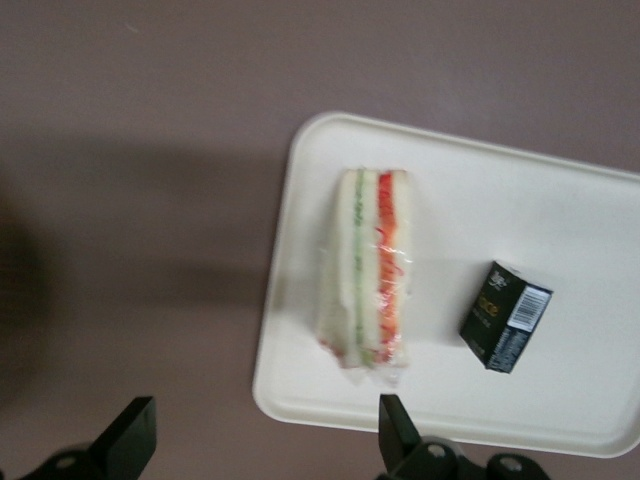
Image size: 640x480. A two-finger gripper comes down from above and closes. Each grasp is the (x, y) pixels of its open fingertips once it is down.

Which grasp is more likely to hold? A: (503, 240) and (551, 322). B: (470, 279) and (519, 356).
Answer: B

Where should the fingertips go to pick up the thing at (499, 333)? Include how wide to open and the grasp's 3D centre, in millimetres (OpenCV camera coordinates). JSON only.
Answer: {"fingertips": [[464, 354], [507, 260]], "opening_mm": 89, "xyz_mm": [137, 54, 325]}

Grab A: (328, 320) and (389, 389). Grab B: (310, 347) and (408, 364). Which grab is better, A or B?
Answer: B

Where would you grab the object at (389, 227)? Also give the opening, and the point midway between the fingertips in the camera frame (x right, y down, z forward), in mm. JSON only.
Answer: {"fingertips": [[315, 320], [414, 347]], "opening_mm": 69, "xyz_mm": [28, 58, 251]}

